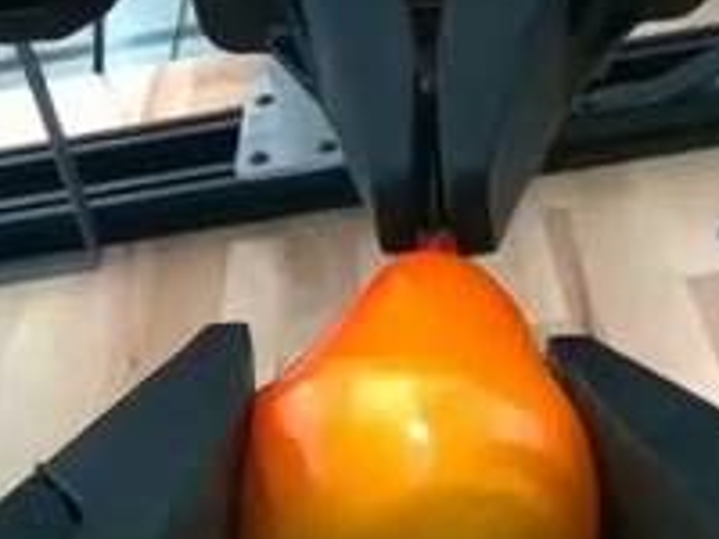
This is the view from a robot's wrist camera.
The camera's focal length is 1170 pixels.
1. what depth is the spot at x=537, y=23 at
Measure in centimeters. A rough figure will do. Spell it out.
twelve centimetres
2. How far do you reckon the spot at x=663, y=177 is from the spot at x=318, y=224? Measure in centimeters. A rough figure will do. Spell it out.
fourteen centimetres
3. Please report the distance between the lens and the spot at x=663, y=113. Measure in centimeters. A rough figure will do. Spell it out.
forty-nine centimetres
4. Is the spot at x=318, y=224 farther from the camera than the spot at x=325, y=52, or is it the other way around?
the spot at x=318, y=224
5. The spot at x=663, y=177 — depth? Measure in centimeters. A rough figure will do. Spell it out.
forty-eight centimetres
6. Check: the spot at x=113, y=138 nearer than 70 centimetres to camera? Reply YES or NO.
YES
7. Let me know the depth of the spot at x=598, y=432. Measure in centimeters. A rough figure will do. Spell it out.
nine centimetres
